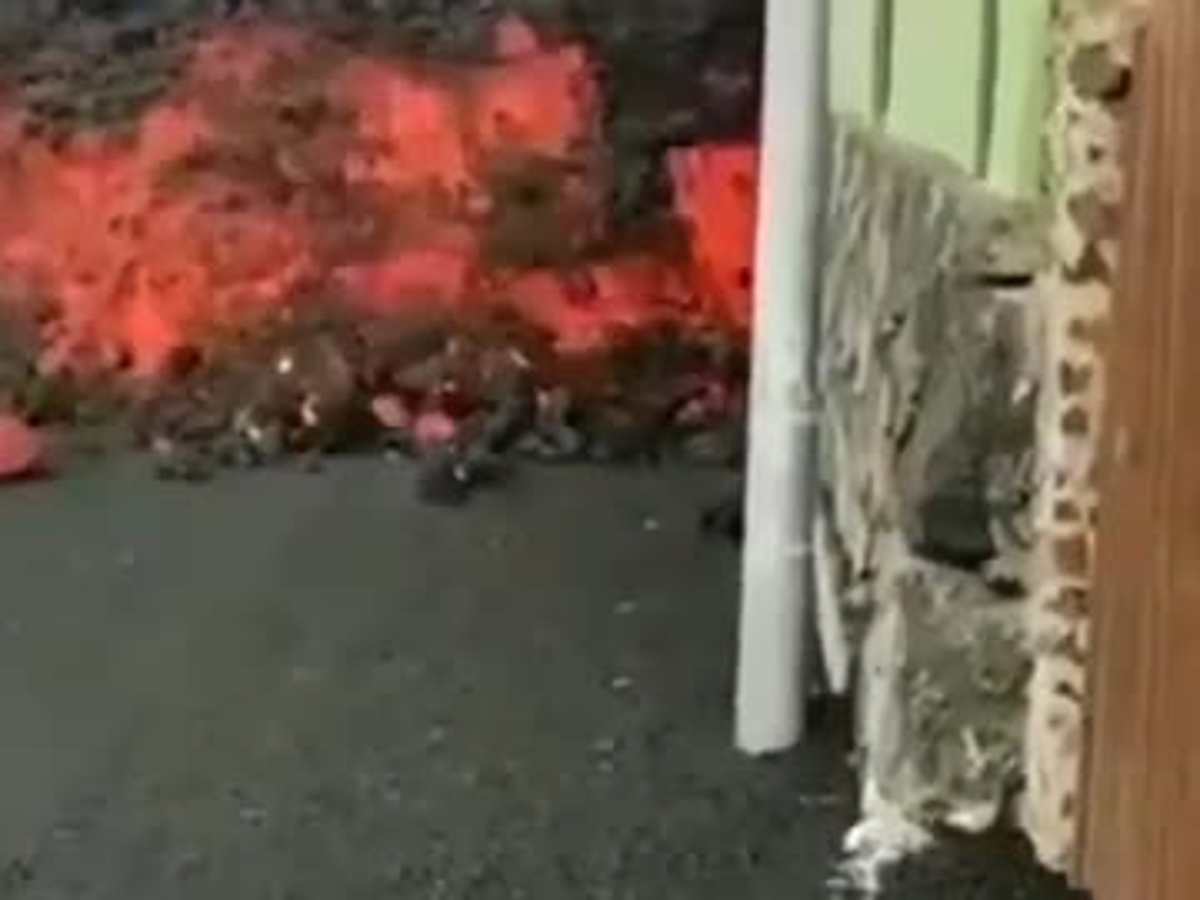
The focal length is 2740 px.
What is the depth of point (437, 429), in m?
4.82
